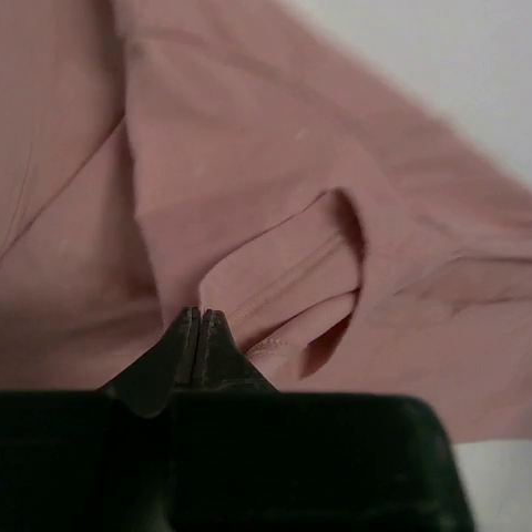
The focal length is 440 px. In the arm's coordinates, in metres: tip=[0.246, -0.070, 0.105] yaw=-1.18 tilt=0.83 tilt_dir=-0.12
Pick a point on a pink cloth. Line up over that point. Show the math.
Pink cloth: at (293, 200)
Where the gripper would land: (125, 271)
Gap right in the picture ≈ 0.105 m
Gap up in the picture ≈ 0.037 m
Picture right, in the arm's axes = (cos(yaw), sin(yaw)) = (cos(-1.18), sin(-1.18)) = (0.381, -0.925)
Picture up, in the arm's axes = (-sin(yaw), cos(yaw)) = (0.925, 0.381)
Move = gap right × picture right + gap up × picture up = 0.105 × (0.381, -0.925) + 0.037 × (0.925, 0.381) = (0.074, -0.083) m
New position = tip + move = (0.246, -0.070) + (0.074, -0.083) = (0.320, -0.153) m
Distance to move = √(0.074² + (-0.083)²) = 0.111 m
Lined up before the move (within 0.02 m)? 0.111 ≥ 0.02, so no
